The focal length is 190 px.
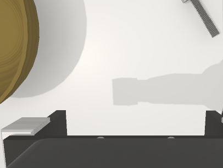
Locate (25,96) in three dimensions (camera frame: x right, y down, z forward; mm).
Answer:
(-95, 14, 233)

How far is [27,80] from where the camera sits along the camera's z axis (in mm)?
229

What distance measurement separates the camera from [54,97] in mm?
227

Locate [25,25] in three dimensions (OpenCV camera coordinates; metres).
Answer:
(-0.060, -0.042, 0.147)

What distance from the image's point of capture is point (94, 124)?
8.83 inches

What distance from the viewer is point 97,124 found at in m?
0.224

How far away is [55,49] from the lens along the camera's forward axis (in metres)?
0.214

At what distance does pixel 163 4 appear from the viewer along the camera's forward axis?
184mm

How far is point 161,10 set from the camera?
18.5 cm

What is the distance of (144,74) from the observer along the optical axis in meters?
0.201

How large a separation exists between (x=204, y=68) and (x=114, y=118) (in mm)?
111
